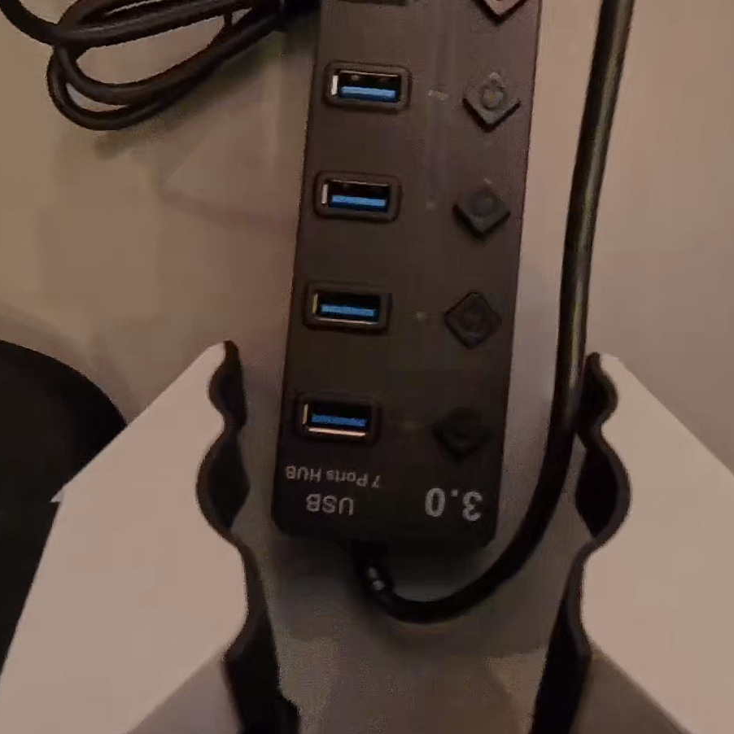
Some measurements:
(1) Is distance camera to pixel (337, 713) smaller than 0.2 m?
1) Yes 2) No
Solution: 1
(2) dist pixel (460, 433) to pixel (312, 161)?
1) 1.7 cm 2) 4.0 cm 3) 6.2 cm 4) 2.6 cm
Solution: 3
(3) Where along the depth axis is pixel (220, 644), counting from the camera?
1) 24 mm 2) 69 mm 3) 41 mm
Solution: 2
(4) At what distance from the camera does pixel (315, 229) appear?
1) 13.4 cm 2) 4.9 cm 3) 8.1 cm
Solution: 1
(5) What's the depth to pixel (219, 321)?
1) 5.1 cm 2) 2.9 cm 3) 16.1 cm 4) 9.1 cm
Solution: 3
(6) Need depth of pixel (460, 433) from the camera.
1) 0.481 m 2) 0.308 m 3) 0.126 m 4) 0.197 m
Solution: 3
